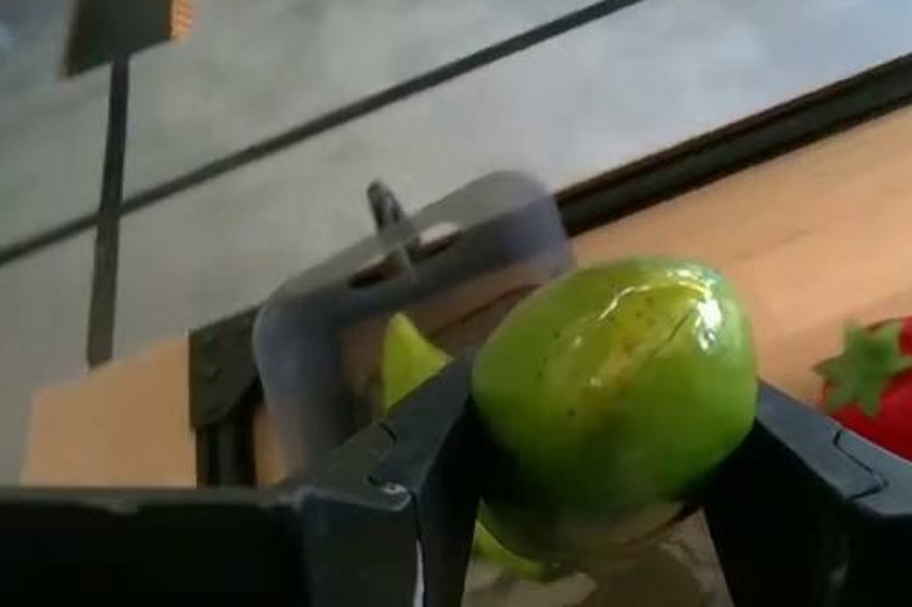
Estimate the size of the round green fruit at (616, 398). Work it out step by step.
Real span: about 4.0 cm
Edge pixels: (603, 265), (631, 546)
Apparent span = sqrt((631 - 603)^2 + (546 - 265)^2) = 282 px
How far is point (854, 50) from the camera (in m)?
1.44
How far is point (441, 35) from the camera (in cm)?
175.9
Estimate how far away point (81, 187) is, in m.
1.73
